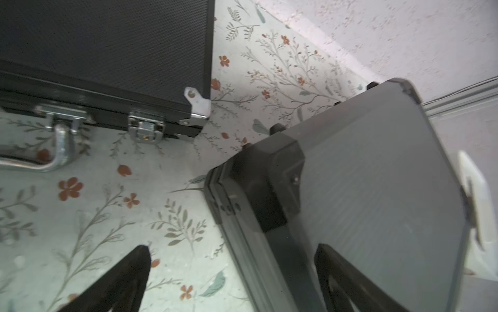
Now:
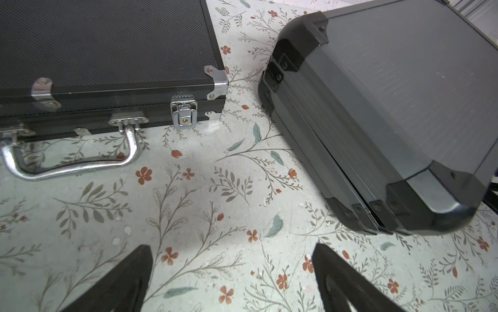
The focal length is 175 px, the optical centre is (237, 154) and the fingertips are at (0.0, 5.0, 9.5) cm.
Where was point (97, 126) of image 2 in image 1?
[17, 107]
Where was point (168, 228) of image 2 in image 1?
[81, 267]
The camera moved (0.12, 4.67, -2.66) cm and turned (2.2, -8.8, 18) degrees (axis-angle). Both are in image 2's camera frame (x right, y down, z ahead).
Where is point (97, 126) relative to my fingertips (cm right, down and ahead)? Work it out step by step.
In image 1: (17, 107)
Lens distortion: small
Without the rotation = (17, 107) rotated by (-2.2, 8.8, -18) degrees = (74, 176)
Disparity in y = 176 - 126 = 50 px
Pixels from centre = 176 - 154 = 22 px
Depth = (focal length × move down - pixels from centre × move ahead) / disparity = (175 × 4.67 - 22 × (-2.66)) / 50 = (817.25 - (-58.52)) / 50 = 875.77 / 50 = 17.5 cm
Right of the camera = (x - centre x) × depth / focal length = (97 - 237) × 17.5 / 175 = -14.0 cm
Down from the camera = (y - centre y) × depth / focal length = (126 - 154) × 17.5 / 175 = -2.8 cm
From the fingertips = (right, down, depth) - fingertips = (-14.0, -2.8, 17.5) - (0.0, 5.0, 9.5) = (-14.0, -7.8, 8.0) cm
Is that point where the fingertips would close? no
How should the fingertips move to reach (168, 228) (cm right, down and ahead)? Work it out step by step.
In image 1: (81, 267)
Lens distortion: small
Without the rotation = (81, 267) rotated by (-2.2, 8.8, -18) degrees = (158, 301)
Disparity in y = 301 - 228 = 73 px
Pixels from centre = 301 - 154 = 147 px
Depth = (focal length × move down - pixels from centre × move ahead) / disparity = (175 × 4.67 - 147 × (-2.66)) / 73 = (817.25 - (-391.02)) / 73 = 1208.27 / 73 = 16.6 cm
Right of the camera ≈ -6.5 cm
Down from the camera ≈ 6.6 cm
From the fingertips = (right, down, depth) - fingertips = (-6.5, 6.6, 16.6) - (0.0, 5.0, 9.5) = (-6.5, 1.6, 7.1) cm
Is that point where the fingertips would close? no
